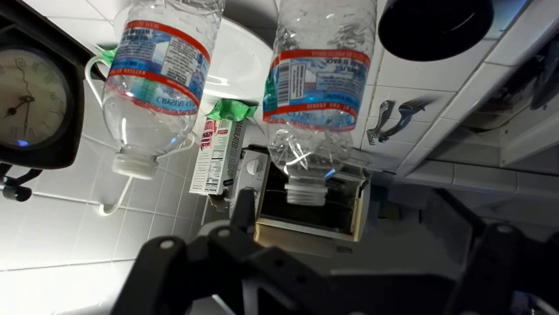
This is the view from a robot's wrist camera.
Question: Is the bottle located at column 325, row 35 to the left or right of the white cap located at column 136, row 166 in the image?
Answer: right

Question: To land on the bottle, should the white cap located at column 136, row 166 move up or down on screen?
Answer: up

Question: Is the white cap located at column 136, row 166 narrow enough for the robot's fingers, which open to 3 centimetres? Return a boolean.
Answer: true

